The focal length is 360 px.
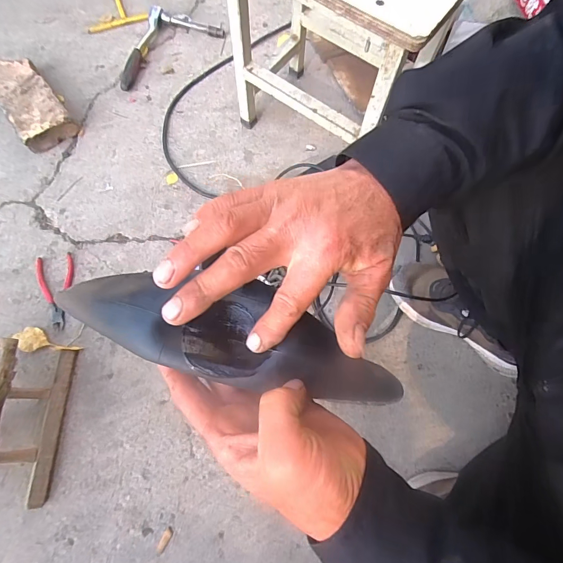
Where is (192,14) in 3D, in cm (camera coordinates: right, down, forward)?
(-21.2, -63.7, 85.5)

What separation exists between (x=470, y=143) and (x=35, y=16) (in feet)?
3.517

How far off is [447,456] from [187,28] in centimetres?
103.9

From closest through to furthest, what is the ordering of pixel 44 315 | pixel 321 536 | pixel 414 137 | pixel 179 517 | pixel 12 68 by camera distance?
pixel 321 536 < pixel 414 137 < pixel 179 517 < pixel 44 315 < pixel 12 68

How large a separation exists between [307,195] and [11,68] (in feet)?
2.872

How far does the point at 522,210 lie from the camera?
13.16 inches

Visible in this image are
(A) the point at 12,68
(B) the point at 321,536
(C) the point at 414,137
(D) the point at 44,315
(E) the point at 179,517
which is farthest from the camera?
(A) the point at 12,68

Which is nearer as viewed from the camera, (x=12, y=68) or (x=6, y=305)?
(x=6, y=305)

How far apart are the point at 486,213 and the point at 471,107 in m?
0.153

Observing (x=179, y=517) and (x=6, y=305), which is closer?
(x=179, y=517)

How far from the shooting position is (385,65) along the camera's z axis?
1.565ft

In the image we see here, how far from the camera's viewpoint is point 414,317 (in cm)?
65.3

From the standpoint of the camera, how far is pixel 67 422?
0.611m

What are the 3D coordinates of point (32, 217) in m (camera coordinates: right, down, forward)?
(-0.487, -0.127, 0.712)

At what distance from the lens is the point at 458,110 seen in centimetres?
23.2

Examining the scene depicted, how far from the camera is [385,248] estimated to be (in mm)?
220

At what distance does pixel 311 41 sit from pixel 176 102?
1.174ft

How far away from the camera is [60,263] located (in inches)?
27.09

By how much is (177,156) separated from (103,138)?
0.164m

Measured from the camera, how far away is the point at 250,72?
0.641 meters

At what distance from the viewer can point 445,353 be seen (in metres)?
0.649

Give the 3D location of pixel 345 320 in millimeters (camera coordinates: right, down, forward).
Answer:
(35, 21, 198)
